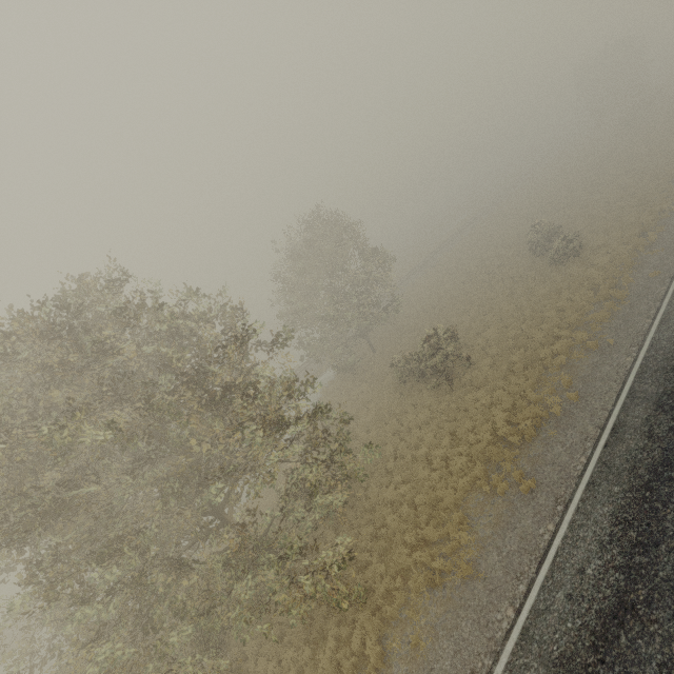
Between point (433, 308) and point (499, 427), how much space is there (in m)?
19.0

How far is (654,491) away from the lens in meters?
10.2

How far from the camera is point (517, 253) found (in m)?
33.4

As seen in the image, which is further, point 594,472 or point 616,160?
point 616,160

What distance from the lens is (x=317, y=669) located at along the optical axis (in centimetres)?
1177

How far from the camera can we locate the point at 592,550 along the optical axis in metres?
9.84

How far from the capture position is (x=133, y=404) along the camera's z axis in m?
10.5

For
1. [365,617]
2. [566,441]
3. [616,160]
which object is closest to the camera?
[365,617]

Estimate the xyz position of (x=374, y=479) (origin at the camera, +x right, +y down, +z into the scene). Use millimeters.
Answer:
(1995, 7615, 17984)

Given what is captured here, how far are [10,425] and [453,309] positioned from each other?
1128 inches

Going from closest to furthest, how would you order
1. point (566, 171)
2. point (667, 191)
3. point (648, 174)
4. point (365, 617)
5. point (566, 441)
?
point (365, 617)
point (566, 441)
point (667, 191)
point (648, 174)
point (566, 171)

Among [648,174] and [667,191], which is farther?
[648,174]

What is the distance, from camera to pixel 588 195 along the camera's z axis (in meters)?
34.9

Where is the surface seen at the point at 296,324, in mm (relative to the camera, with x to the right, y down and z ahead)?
(-3530, -1055, 29344)

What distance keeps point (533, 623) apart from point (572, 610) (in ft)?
3.59

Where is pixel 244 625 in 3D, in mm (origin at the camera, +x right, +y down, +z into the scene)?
(-2837, 8867, 10375)

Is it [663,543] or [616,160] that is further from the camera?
[616,160]

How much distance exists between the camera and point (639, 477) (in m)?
10.7

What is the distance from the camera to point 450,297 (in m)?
33.4

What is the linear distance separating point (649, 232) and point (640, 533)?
2111 cm

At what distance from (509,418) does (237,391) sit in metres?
12.7
